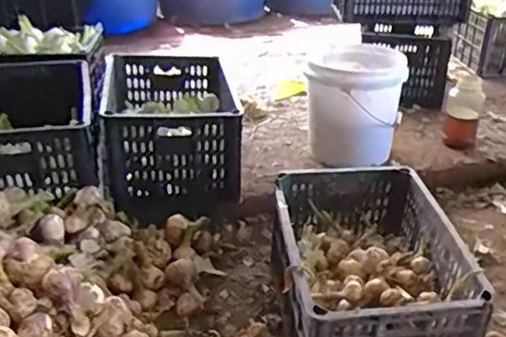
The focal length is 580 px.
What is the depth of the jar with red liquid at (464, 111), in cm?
153.7
